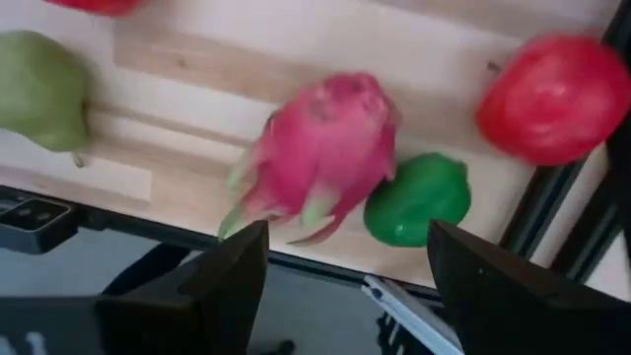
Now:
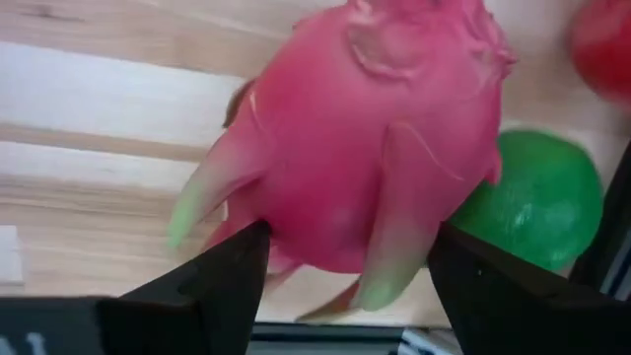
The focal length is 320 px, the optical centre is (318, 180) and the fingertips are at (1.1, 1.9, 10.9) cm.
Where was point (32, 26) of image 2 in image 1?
[175, 70]
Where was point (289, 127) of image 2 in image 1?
[282, 142]
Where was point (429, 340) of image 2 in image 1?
[381, 285]
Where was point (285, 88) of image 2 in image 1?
[284, 122]
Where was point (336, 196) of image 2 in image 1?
[300, 173]
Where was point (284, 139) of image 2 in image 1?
[281, 145]
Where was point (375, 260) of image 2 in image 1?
[309, 199]
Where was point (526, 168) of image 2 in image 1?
[424, 174]
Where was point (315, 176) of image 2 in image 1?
[291, 165]
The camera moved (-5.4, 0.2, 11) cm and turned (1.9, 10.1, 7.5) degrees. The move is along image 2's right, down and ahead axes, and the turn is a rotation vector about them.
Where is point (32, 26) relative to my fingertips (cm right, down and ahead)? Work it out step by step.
Match in image 1: (175, 70)
Lens distortion: small
With the camera's turn undone = (175, 70) rotated by (-1.9, -10.1, -7.5) degrees = (88, 96)
Shift in y = 96 - 26 = 70 px
Pixels from centre = 96 - 180 = -84 px
Depth = (focal length · move down - pixels from centre · move ahead) / shift = (320 · 0.2 - (-84) · 11) / 70 = (64 - (-924)) / 70 = 988 / 70 = 14.1 cm
Right of the camera ≈ -12.8 cm
Down from the camera ≈ -6.9 cm
Offset = (right, down, depth) - fingertips = (-12.8, -6.9, 14.1) - (1.1, 1.9, 10.9) = (-13.9, -8.8, 3.2) cm
Between the fingers? no
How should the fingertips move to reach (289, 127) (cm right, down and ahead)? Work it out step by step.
Match in image 1: (282, 142)
Lens distortion: small
With the camera's turn undone = (282, 142) rotated by (-1.9, -10.1, -7.5) degrees = (219, 160)
Shift in x = 219 - 289 = -70 px
Pixels from centre = 219 - 318 = -99 px
Depth = (focal length · move right - pixels from centre · move ahead) / shift = (320 · (-5.4) - (-99) · 11) / (-70) = (-1728 - (-1089)) / (-70) = -639 / (-70) = 9.1 cm
Right of the camera = (x - centre x) · depth / focal length = (289 - 318) · 9.1 / 320 = -0.8 cm
Down from the camera = (y - centre y) · depth / focal length = (127 - 180) · 9.1 / 320 = -1.5 cm
Offset = (right, down, depth) - fingertips = (-0.8, -1.5, 9.1) - (1.1, 1.9, 10.9) = (-1.9, -3.4, -1.8) cm
Between the fingers? no
